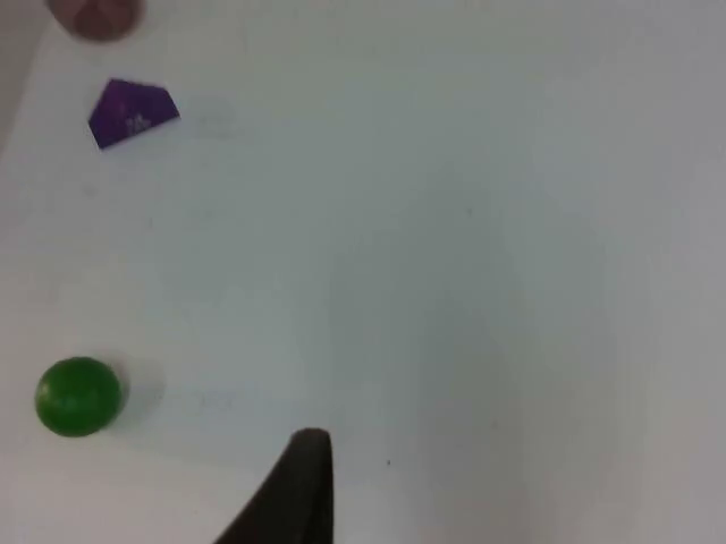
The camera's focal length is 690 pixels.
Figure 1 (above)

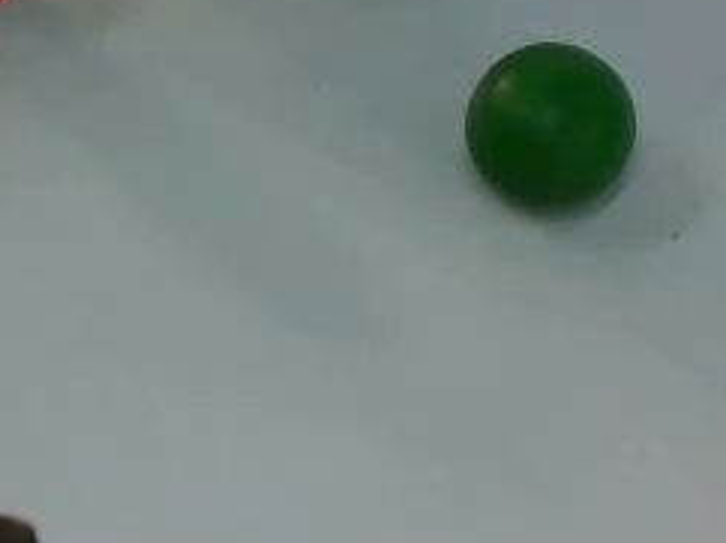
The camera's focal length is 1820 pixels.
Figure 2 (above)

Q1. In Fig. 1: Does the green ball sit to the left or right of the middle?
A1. left

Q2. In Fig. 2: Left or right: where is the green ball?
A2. right

